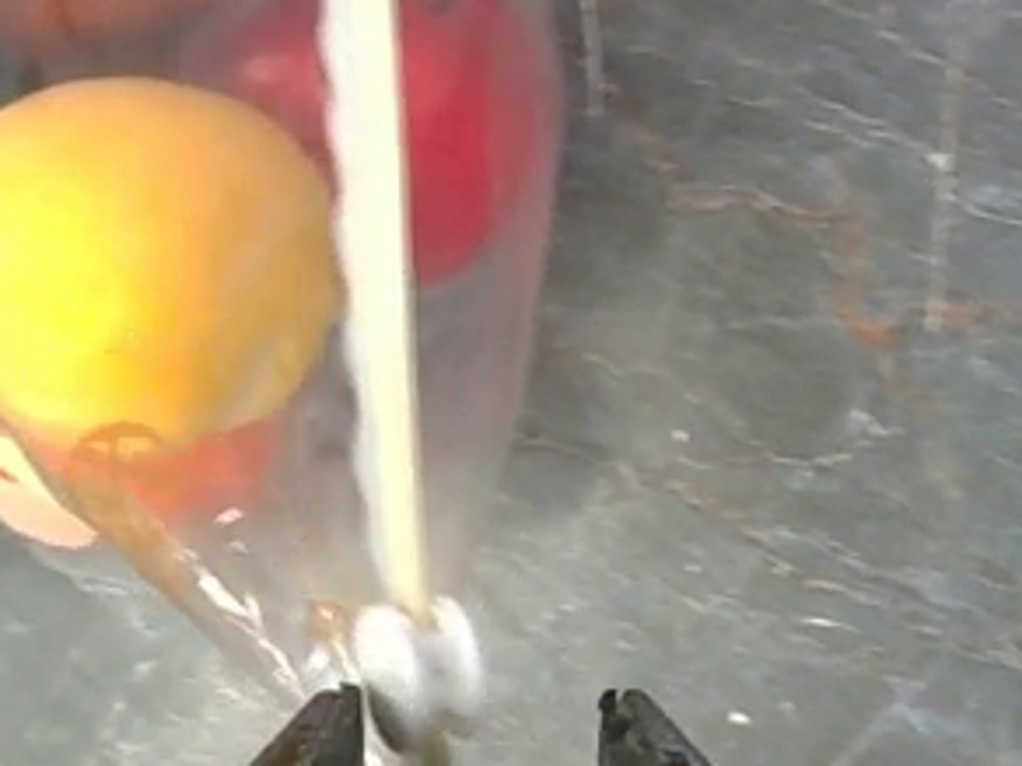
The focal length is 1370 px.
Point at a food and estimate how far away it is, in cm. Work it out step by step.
Position in the image: (141, 288)
Endpoints: (119, 78), (153, 454)
Size in the image = sqrt((153 - 119)^2 + (454 - 78)^2) = 378 px
Physical size ≈ 5.2 cm
Distance = focal length * physical size / size in the image = 1370 * 5.2 / 378 = 18.8 cm
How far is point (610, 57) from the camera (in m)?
0.307
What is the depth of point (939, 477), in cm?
28.6
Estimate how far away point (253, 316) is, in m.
0.182
